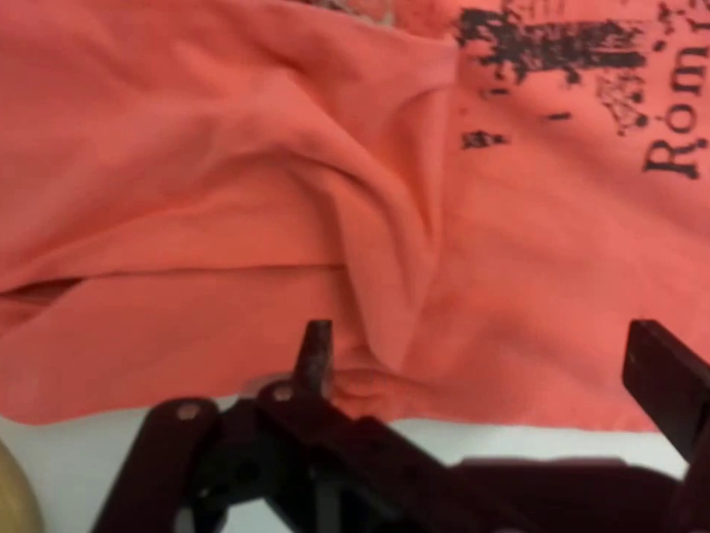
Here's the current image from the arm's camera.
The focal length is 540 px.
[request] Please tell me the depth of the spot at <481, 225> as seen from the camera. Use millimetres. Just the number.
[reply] 205
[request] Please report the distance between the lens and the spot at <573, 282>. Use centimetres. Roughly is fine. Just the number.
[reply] 21
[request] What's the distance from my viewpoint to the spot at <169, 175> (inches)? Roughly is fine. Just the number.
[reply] 7
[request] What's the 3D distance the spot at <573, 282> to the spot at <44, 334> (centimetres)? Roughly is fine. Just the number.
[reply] 20
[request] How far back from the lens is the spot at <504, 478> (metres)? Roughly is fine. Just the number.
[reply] 0.09
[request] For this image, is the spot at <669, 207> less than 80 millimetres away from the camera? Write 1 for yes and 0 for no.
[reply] 0
